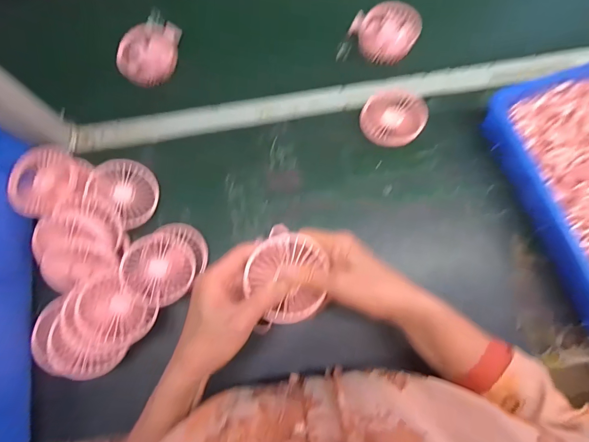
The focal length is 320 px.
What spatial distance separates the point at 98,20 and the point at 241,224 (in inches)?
26.67

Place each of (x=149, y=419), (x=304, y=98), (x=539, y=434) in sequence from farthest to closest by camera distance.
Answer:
1. (x=304, y=98)
2. (x=149, y=419)
3. (x=539, y=434)

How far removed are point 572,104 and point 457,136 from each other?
138 mm

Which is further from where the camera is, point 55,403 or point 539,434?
point 55,403

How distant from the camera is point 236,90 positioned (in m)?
0.992

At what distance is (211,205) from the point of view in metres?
0.460

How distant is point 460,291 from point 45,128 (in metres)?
0.601

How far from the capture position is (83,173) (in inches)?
16.88

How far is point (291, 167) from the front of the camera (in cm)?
46.9

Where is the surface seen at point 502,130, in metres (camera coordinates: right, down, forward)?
(0.274, -0.120, 0.424)

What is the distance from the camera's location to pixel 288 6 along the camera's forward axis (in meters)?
0.867

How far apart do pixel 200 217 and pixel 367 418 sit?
0.321m

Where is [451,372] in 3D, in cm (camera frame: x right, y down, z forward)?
(15.0, 14.5, 30.7)

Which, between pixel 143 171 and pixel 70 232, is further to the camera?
pixel 143 171

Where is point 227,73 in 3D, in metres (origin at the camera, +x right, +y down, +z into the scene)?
(-0.202, -0.443, 0.969)

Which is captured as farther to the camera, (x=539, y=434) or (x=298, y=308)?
(x=298, y=308)

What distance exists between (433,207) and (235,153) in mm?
291

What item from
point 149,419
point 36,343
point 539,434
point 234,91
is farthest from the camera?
point 234,91

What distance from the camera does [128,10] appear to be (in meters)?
0.782

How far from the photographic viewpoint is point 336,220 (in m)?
0.440

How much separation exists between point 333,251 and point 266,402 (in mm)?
149

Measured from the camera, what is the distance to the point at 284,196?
0.457m

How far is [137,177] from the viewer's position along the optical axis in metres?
0.447
